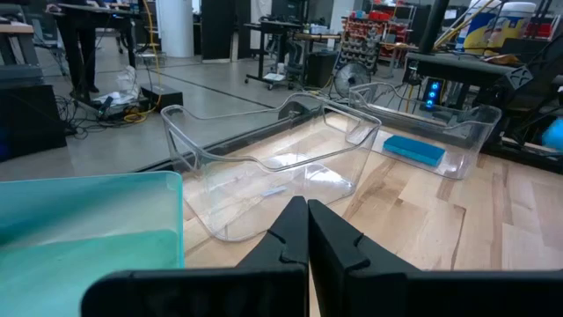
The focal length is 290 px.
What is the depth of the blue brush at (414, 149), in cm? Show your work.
Real size ≈ 10.2 cm
Edges: (386, 140), (441, 158)
Size in pixels = √((441 - 386)² + (158 - 140)²) = 58 px
Distance from the camera = focal length · real size / size in pixels = 290 · 10.2 / 58 = 51.0 cm
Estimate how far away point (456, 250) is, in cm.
33.6
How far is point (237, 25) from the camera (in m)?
4.010
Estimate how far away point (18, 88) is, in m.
1.722
